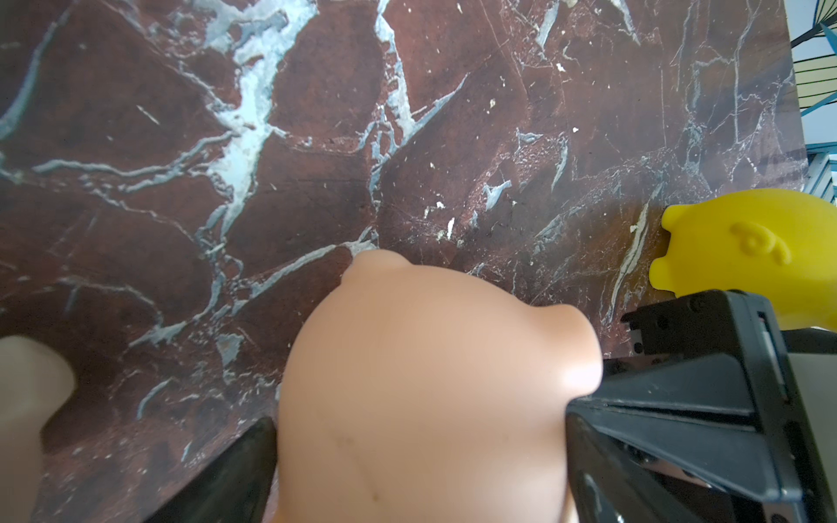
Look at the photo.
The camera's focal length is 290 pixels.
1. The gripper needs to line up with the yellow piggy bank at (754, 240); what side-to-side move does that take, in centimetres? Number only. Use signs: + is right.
22.3
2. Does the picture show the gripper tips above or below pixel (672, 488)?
above
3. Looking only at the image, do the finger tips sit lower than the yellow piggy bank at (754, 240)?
yes
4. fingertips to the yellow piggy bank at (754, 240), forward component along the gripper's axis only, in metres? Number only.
0.116
